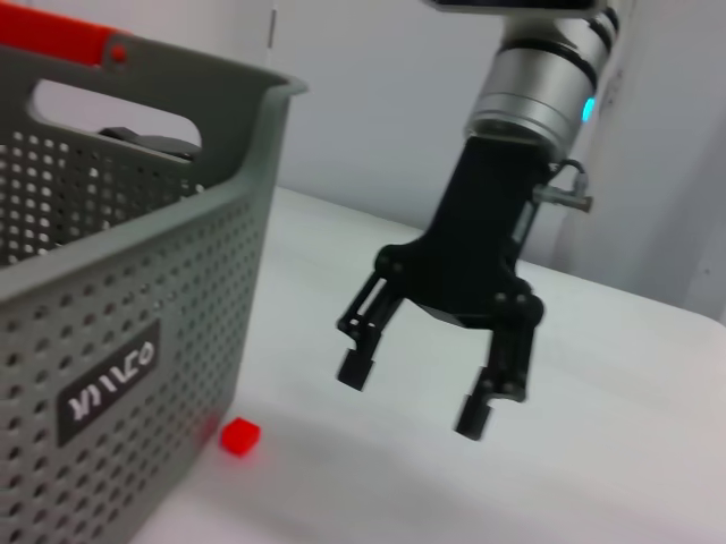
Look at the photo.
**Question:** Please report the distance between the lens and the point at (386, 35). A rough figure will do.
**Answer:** 0.81 metres.

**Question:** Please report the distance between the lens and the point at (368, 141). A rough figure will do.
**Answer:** 0.85 metres.

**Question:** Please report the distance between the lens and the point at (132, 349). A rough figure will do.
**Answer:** 0.24 metres.

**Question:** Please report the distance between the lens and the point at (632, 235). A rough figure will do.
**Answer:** 0.86 metres.

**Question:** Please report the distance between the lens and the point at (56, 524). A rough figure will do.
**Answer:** 0.23 metres.

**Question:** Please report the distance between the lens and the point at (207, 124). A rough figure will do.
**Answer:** 0.39 metres.

